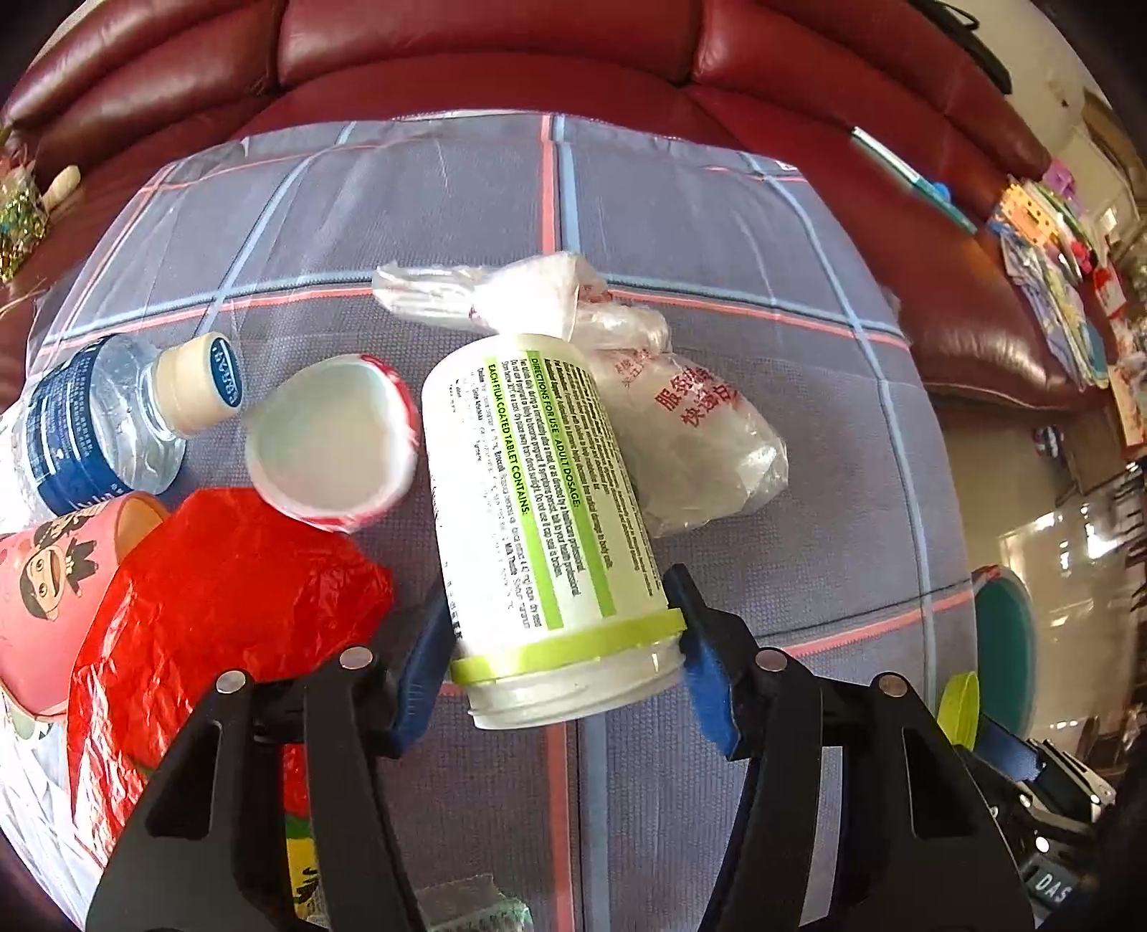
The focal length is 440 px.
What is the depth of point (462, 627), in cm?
8.4
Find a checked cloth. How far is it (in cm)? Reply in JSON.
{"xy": [824, 478], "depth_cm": 15.7}
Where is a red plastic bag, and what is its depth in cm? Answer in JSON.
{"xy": [214, 610], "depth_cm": 7.7}
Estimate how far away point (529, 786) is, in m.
0.107
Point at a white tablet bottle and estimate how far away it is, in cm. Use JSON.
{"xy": [534, 502], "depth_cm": 8.7}
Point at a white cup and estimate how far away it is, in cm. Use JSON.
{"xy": [332, 445], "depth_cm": 12.0}
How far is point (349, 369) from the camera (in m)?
0.122
